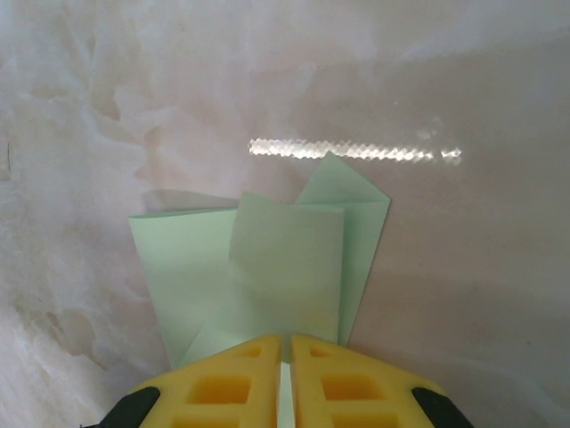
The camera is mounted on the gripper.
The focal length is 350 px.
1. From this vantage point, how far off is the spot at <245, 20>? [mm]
about 80mm
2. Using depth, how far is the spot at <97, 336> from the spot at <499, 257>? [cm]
about 15.4cm
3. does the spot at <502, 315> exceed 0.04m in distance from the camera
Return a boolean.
true
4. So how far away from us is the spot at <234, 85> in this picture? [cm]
about 8.5cm
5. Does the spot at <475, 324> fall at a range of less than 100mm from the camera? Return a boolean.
true
